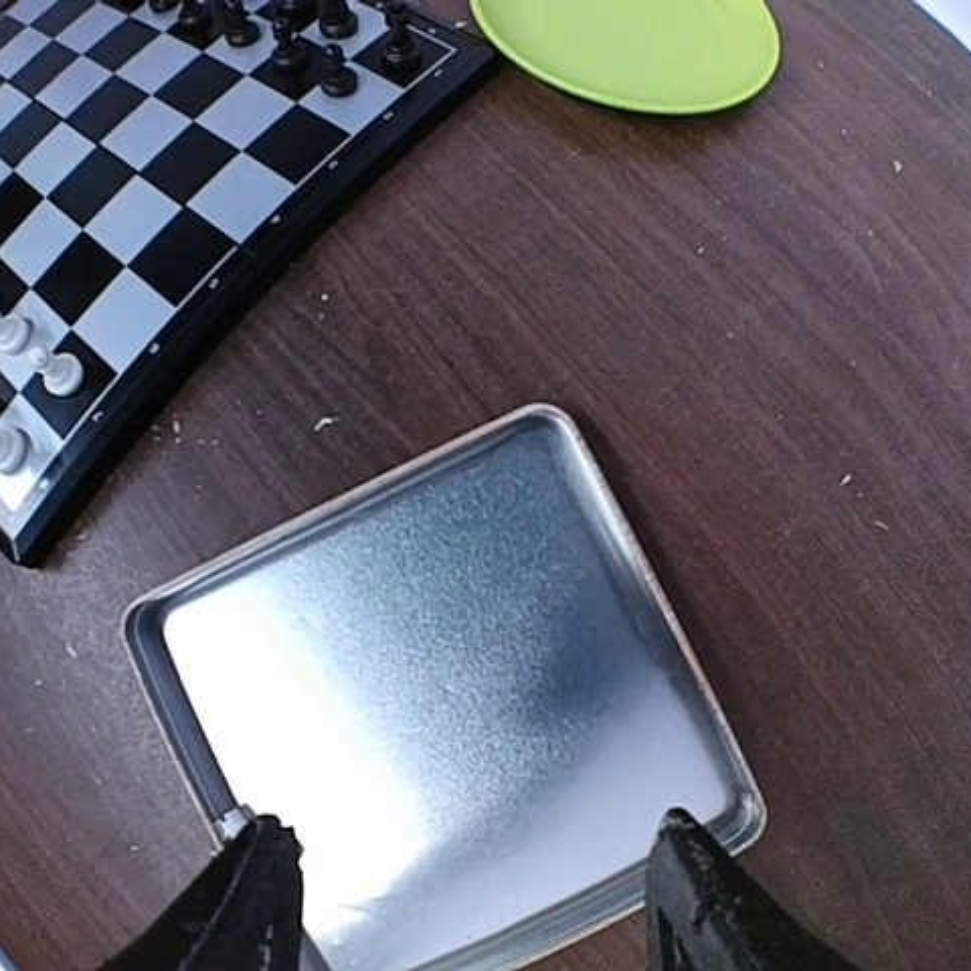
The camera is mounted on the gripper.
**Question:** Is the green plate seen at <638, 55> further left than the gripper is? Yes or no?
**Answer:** No

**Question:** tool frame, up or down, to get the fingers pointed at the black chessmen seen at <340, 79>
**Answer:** up

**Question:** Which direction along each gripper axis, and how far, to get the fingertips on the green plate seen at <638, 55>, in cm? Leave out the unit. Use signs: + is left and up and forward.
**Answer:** -7.9, 15.9, 26.1

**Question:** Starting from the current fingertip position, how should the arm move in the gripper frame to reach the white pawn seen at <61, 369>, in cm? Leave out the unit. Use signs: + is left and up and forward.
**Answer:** 14.4, 3.7, 14.9

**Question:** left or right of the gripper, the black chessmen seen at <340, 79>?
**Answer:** left

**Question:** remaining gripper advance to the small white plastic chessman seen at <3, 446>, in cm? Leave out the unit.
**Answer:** 13.2

